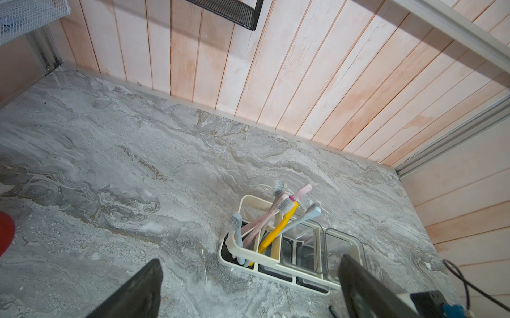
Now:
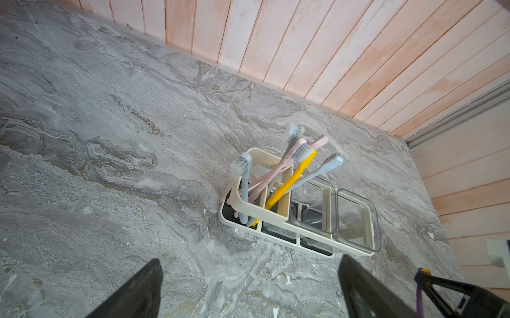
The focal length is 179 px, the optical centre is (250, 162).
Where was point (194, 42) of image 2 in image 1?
[194, 94]
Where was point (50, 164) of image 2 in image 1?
[65, 214]
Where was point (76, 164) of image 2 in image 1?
[88, 212]
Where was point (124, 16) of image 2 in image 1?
[135, 76]
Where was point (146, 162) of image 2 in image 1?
[150, 207]
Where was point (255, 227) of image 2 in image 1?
[252, 267]
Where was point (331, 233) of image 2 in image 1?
[321, 273]
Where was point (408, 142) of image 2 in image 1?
[397, 171]
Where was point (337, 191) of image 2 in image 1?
[326, 230]
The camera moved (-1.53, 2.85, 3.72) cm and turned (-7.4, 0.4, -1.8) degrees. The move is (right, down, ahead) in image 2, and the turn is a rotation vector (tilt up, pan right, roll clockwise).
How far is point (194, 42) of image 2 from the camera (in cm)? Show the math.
In image 1: (194, 94)
Lens distortion: small, but non-square pixels can throw off triangulation
Estimated depth ≈ 45.1 cm
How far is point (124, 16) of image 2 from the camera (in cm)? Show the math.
In image 1: (135, 76)
Lens distortion: small, but non-square pixels can throw off triangulation
Estimated depth ≈ 41.6 cm
